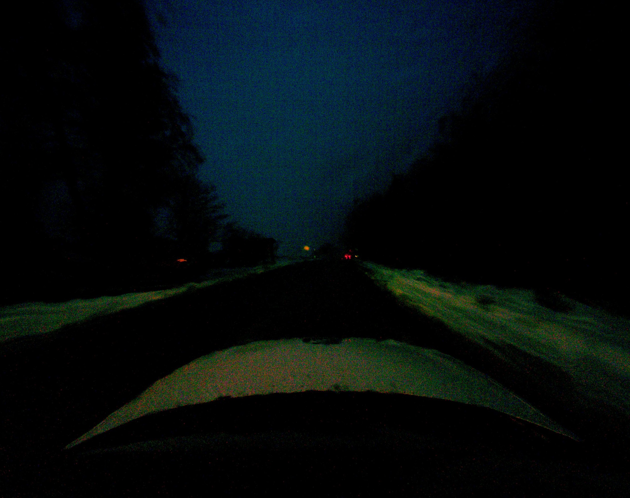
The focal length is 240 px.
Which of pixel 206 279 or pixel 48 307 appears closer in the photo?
pixel 48 307

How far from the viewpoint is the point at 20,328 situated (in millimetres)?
4593

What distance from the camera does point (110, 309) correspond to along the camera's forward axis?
5990 mm

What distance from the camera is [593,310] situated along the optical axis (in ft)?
14.2

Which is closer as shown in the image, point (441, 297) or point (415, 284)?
point (441, 297)

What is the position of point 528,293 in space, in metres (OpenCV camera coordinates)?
(4.92, 1.08, 5.56)

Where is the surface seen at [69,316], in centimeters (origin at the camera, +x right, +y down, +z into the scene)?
(-556, 152, 524)

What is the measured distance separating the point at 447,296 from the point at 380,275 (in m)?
5.57

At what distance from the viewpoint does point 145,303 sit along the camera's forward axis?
6668 millimetres

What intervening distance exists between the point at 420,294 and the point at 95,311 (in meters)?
8.54

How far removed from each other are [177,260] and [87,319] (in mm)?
5812

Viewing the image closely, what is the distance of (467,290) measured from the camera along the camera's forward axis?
6643mm

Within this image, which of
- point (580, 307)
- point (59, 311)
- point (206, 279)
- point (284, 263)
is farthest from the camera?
point (284, 263)

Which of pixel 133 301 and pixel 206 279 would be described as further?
pixel 206 279

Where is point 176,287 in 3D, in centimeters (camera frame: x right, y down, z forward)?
(-581, 159, 956)

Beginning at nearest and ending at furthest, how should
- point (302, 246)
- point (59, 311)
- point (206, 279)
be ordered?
point (59, 311), point (206, 279), point (302, 246)

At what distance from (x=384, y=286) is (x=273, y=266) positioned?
50.2ft

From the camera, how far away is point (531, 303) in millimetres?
5025

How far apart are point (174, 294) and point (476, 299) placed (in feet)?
29.3

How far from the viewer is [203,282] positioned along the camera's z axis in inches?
436

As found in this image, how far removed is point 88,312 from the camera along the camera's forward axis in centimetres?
570

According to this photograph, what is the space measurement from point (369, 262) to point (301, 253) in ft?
77.6

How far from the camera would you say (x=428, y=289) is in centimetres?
767
